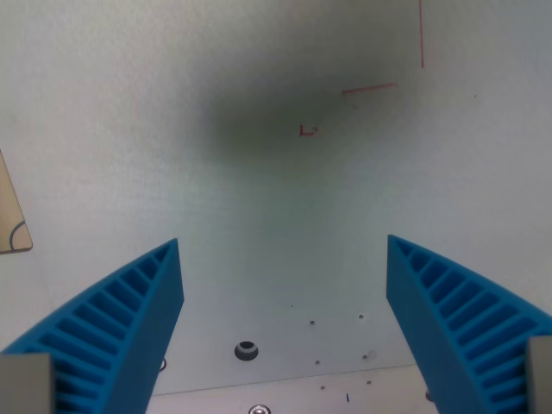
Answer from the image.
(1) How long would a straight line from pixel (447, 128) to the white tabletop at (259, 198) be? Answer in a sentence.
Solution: The distance is about 0.102 m.
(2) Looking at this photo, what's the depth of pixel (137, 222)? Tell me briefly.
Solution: Close to 0.282 m.
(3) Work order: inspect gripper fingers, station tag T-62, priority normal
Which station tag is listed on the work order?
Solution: T-62
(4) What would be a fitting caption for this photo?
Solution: A robot gripper's two blue ribbed fingers reach over a mostly bare, pale work surface.
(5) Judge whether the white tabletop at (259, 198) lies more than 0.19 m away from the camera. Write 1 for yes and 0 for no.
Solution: 1
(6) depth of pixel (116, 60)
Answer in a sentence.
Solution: I'd estimate 0.245 m.
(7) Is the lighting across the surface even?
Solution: No, there is a soft, darker shadowy patch in the upper middle while the areas around it are brighter.
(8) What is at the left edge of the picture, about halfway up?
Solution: It is the corner of a flat, light tan piece that looks like wood, with a dark curved line near its tip.
